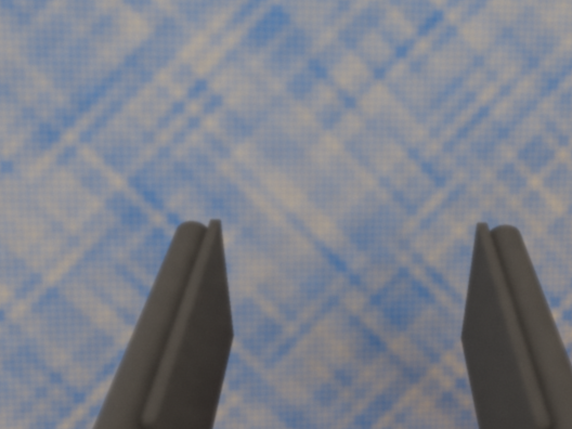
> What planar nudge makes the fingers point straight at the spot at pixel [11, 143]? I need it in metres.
0.06 metres left, 0.01 metres up.
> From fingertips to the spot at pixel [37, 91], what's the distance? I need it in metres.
0.06 metres.
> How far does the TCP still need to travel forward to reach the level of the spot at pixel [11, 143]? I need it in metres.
0.02 metres.
